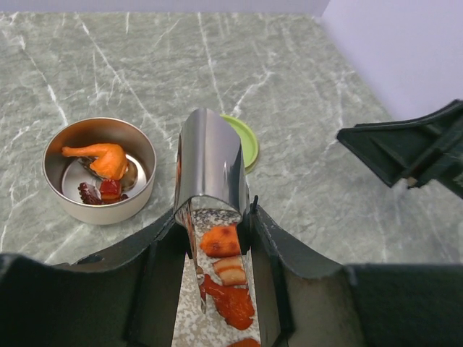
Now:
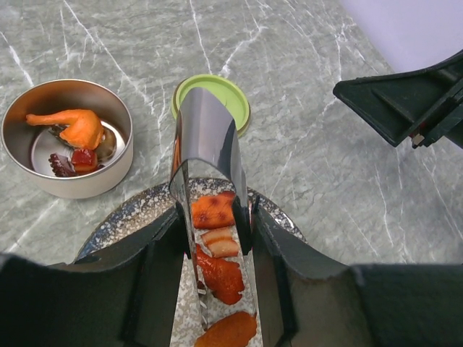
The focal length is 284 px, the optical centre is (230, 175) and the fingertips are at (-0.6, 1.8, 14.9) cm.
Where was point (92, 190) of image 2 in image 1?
[114, 217]
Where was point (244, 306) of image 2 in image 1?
[252, 333]
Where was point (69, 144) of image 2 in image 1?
[96, 175]
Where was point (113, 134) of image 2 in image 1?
[135, 166]
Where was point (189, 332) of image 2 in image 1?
out of view
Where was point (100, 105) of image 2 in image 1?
[127, 140]
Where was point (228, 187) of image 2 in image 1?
[238, 218]
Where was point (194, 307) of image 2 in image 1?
[204, 332]
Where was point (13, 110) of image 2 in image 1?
[53, 143]
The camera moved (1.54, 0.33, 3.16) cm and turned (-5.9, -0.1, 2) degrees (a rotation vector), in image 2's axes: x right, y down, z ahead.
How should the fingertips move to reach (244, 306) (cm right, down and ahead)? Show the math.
In image 1: (252, 333)
Lens distortion: small
With the camera's turn undone = (252, 333) rotated by (5.9, 0.1, -2) degrees = (256, 296)
Disparity in x = 256 − 244 = 12 px
Pixels from centre = 256 − 230 = 26 px
Depth = (focal length × move right − pixels from centre × move ahead) / disparity = (284 × 1.54 − 26 × 3.16) / 12 = (437.36 − 82.16) / 12 = 355.2 / 12 = 29.6 cm
Right of the camera ≈ 1.5 cm
Down from the camera ≈ 13.8 cm
From the fingertips = (right, down, depth) − fingertips = (1.5, 13.8, 29.6) − (-0.6, 1.8, 14.9) = (2.1, 12.0, 14.7) cm
If I closed now, would that point be between the fingertips? no
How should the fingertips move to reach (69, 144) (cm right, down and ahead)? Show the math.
In image 1: (96, 175)
Lens distortion: small
With the camera's turn undone = (96, 175) rotated by (5.9, 0.1, -2) degrees = (96, 150)
Disparity in x = 96 − 69 = 27 px
Pixels from centre = 96 − 230 = -134 px
Depth = (focal length × move right − pixels from centre × move ahead) / disparity = (284 × 1.54 − (-134) × 3.16) / 27 = (437.36 − (-423.44)) / 27 = 860.8 / 27 = 31.9 cm
Right of the camera ≈ -18.3 cm
Down from the camera ≈ -3.5 cm
From the fingertips = (right, down, depth) − fingertips = (-18.3, -3.5, 31.9) − (-0.6, 1.8, 14.9) = (-17.7, -5.3, 17.0) cm
If I closed now, would that point be between the fingertips? no
